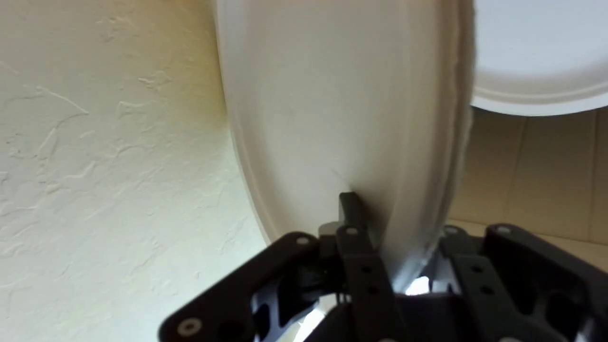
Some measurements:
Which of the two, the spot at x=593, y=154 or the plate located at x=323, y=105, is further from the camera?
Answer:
spot at x=593, y=154
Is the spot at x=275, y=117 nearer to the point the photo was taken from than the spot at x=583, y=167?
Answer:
Yep
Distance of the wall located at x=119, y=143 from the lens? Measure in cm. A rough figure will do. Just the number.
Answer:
24
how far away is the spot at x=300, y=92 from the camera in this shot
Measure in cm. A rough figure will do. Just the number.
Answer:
21
